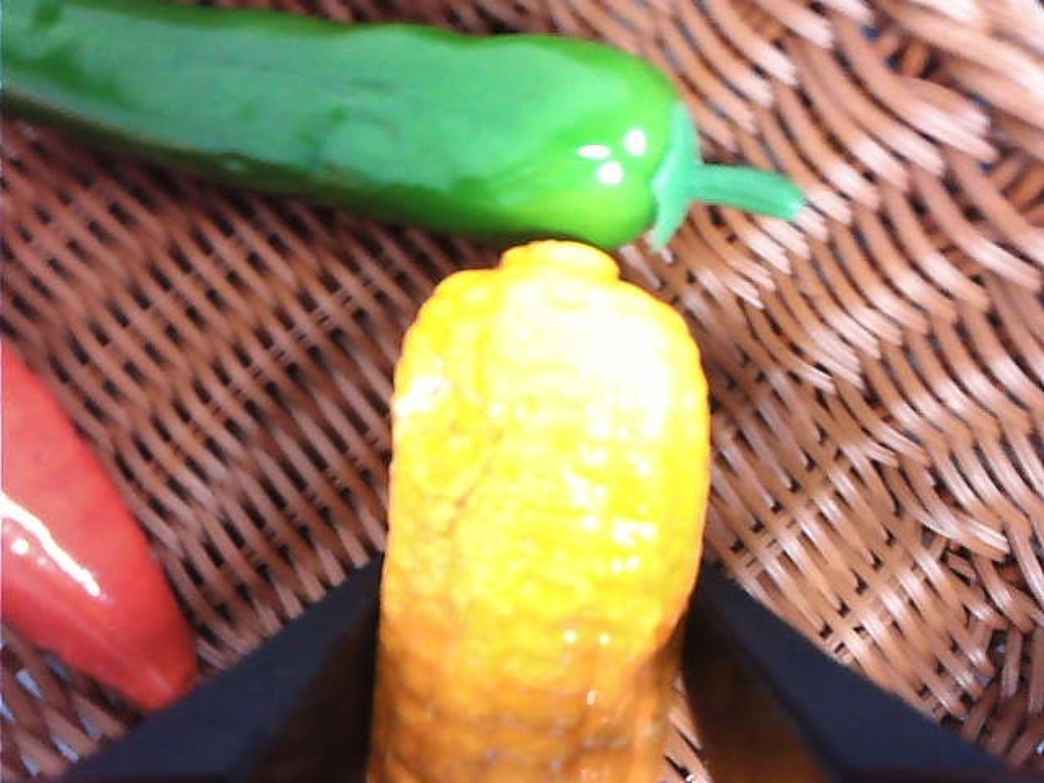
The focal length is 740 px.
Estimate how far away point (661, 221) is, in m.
0.111
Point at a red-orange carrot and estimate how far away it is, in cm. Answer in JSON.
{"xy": [66, 557], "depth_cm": 12.2}
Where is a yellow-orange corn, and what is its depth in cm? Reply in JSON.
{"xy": [547, 522], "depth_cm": 8.6}
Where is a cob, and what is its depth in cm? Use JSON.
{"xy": [539, 596], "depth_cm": 8.6}
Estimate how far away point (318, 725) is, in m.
0.088
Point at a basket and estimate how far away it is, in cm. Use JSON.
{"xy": [849, 410], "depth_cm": 13.9}
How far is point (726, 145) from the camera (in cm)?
12.0
